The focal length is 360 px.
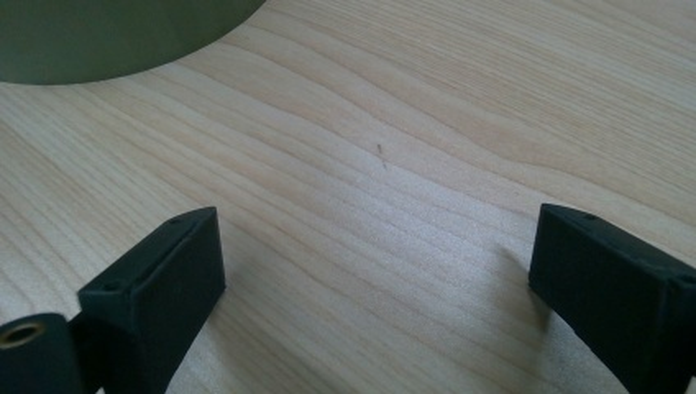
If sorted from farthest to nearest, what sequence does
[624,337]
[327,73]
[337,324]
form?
[327,73]
[337,324]
[624,337]

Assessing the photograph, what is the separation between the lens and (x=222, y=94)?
0.434 ft

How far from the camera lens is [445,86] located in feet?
0.441

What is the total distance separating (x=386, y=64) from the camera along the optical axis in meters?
0.140

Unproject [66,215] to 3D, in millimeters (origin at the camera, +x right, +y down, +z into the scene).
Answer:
(-86, 6, 109)

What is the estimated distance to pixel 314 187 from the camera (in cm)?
11.4

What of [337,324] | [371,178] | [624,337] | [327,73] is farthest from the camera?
[327,73]

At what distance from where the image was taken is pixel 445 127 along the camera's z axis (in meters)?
0.125

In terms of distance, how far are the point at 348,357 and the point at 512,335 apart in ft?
0.143

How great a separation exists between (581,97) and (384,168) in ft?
0.267

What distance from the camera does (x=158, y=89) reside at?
133 mm

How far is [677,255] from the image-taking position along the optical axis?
0.340ft

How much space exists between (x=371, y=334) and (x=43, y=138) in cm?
12.8

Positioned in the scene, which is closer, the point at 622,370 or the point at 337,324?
the point at 622,370

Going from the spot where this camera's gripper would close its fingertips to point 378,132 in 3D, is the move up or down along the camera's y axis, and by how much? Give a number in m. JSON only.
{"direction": "up", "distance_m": 0.029}

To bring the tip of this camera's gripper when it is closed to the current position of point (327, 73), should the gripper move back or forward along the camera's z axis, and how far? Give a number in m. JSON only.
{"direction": "forward", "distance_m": 0.025}

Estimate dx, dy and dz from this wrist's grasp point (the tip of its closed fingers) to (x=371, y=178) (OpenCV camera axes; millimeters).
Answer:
(-1, -13, 3)

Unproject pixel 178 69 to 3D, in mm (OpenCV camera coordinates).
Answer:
(-66, -49, 138)

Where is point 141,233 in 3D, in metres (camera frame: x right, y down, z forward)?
(-0.062, 0.011, 0.107)

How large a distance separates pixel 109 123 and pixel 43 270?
53 millimetres

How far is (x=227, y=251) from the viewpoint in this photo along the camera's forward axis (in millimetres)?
104

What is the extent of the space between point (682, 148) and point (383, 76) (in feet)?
0.348

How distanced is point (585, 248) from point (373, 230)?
2.13 inches

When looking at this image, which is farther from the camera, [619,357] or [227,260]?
[227,260]

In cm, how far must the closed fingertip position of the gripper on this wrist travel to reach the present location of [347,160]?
2.2

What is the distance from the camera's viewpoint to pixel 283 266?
102mm

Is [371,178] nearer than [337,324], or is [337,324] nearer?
[337,324]
